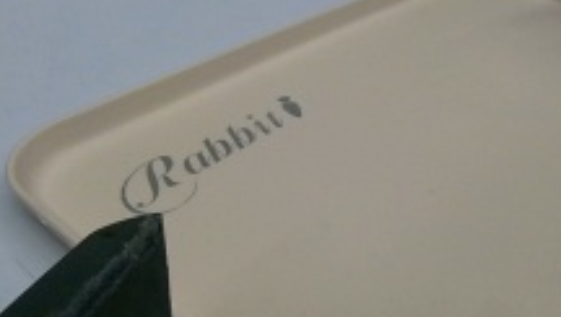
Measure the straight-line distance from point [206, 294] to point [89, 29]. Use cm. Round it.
23 cm

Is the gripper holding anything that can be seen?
No held object is visible; the dark gripper tip just appears in front of or over the edge of the tray.

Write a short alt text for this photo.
A cream tray with rounded corners and decorative grey lettering lies on a pale surface, with a dark gripper tip in the lower left.

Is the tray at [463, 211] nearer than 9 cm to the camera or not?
no

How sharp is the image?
Slightly blurry and low resolution.

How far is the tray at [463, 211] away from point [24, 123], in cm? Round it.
21 cm

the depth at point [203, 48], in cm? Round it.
35 cm

